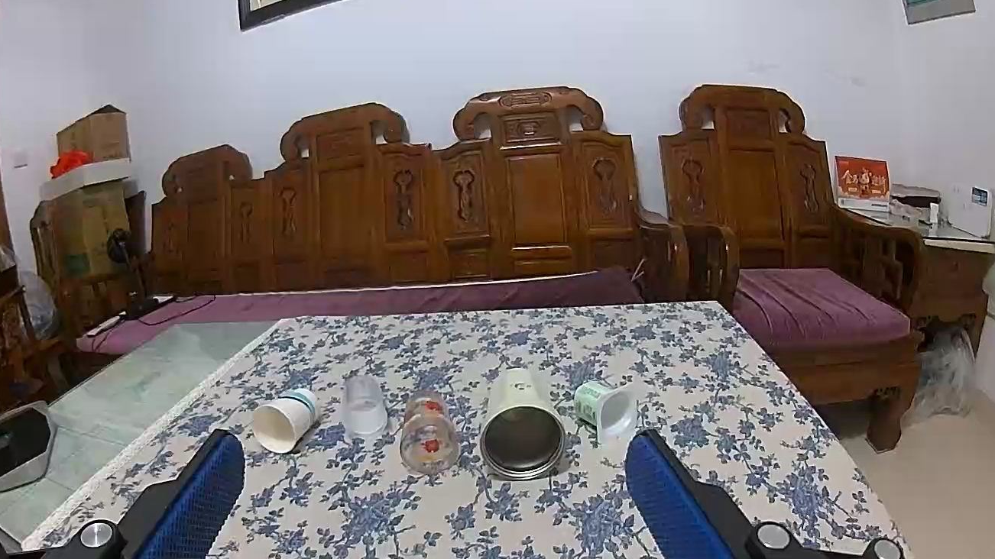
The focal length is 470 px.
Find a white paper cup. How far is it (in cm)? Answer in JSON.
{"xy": [286, 418], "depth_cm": 55.9}
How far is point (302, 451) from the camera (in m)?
0.575
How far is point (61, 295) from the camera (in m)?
1.547
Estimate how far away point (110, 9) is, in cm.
177.1
